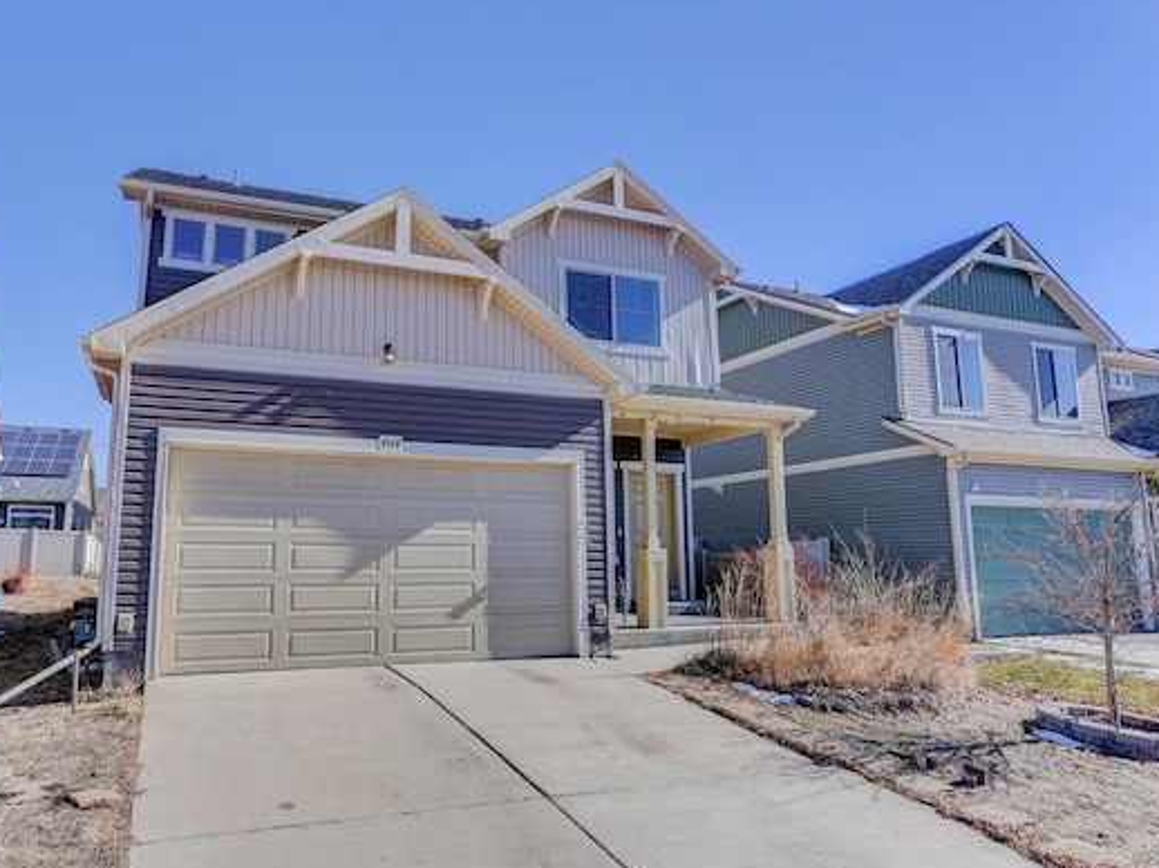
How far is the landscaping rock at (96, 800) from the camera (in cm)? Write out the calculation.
Edge pixels: (66, 801), (121, 795)
Real size: about 32.6 cm
Size in pixels = sqrt((121 - 66)^2 + (801 - 795)^2) = 55 px
Focal length: about 790 px
Depth = focal length * real size / size in pixels = 790 * 32.6 / 55 = 468.3 cm
